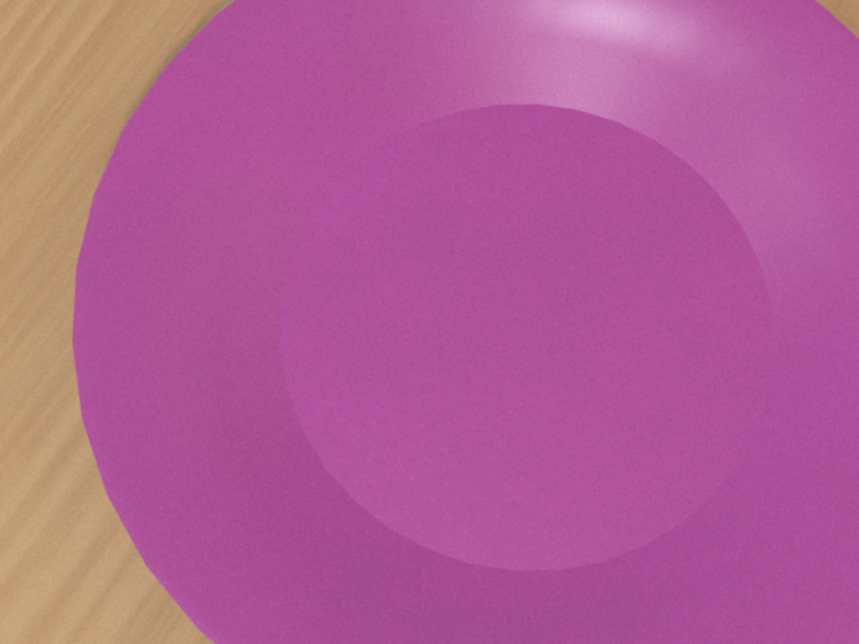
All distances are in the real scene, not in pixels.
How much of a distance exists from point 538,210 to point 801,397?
0.067 meters

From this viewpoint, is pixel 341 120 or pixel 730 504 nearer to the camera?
pixel 730 504

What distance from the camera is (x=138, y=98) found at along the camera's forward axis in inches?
13.56

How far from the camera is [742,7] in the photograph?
332 millimetres

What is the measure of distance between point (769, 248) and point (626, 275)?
31 mm

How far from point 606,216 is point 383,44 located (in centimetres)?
6.0

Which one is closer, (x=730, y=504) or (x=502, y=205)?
(x=730, y=504)

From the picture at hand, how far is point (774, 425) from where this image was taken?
12.41 inches

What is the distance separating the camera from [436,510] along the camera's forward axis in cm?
31.1

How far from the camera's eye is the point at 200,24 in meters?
0.351

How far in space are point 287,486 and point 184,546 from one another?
1.00 inches

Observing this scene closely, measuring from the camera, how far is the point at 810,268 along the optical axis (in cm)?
32.4

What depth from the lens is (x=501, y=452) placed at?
314 mm

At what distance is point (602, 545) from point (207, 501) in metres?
0.078

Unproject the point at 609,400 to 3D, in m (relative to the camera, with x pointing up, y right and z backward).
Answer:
(-0.016, 0.037, -0.318)

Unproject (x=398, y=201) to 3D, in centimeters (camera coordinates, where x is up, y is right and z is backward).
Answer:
(2.6, -0.7, -33.2)

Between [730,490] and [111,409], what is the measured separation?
122mm

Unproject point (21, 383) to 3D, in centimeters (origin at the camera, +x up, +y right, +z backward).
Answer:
(-1.3, -8.4, -32.3)

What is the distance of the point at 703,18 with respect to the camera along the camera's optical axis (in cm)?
33.4

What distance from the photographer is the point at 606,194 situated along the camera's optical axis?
333 millimetres
